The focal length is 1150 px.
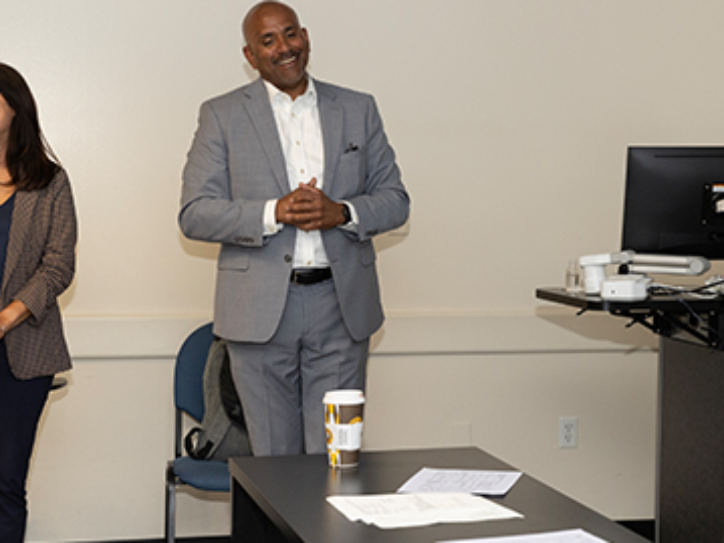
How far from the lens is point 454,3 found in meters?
4.41

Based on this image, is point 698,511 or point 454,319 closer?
point 698,511

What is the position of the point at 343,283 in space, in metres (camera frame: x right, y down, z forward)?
(-0.05, 0.03, 3.31)

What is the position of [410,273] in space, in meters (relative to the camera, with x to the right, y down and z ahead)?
(0.19, 0.01, 4.43)

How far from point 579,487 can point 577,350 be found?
54cm

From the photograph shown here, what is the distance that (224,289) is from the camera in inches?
132

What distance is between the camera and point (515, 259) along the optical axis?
448 centimetres

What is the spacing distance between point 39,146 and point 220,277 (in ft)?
2.15

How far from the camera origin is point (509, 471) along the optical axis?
2195mm

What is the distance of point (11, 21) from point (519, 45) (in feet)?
6.14

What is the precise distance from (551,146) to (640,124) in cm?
39

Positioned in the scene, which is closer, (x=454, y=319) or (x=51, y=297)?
(x=51, y=297)

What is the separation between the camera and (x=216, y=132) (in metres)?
3.38

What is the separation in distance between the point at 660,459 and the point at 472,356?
109cm

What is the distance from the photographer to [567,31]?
4.48 metres

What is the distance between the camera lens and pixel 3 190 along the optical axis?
134 inches

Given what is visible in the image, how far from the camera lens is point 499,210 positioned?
4.46m

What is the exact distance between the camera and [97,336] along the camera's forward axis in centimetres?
422

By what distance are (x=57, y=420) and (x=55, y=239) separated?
42.3 inches

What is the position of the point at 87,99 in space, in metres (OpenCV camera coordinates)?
(-0.99, -0.62, 4.24)

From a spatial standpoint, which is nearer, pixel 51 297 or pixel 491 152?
pixel 51 297
